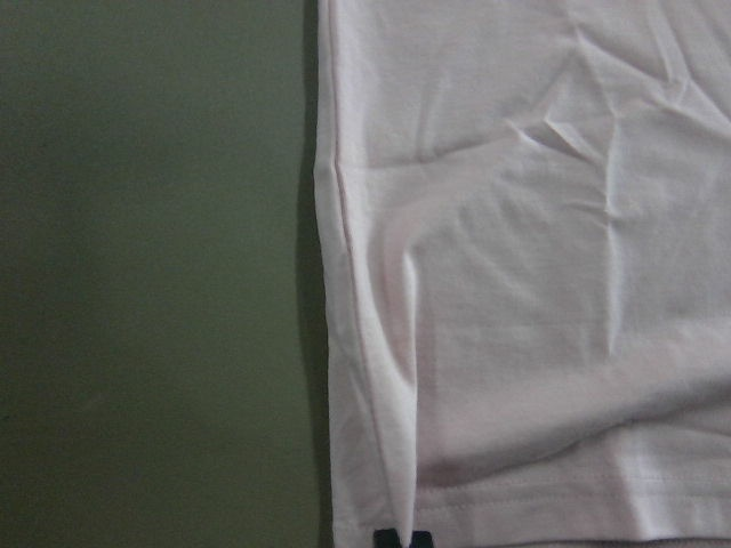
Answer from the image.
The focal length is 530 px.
Is pixel (37, 341) more in the foreground than pixel (561, 97)? Return JSON.
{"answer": true}
Not the pixel distance, the real one: how far is pixel (335, 330) from pixel (515, 143), in centimeters? Return JSON.
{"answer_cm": 9.2}
Looking at this photo, what's the depth of pixel (335, 330), in centimeters? Return JSON.
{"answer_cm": 17.3}
What distance is pixel (465, 407) from the camera at, in centimeters? Return JSON.
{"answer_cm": 17.4}
Find out if pixel (25, 243) is farther than 7 centimeters from the camera
Return JSON.
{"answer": true}
At what distance from the camera does pixel (515, 143) appear, in centimeters? Return JSON.
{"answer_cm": 18.9}
Need depth of pixel (328, 353) from the camera. In centimeters, please. Return JSON.
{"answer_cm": 17.4}
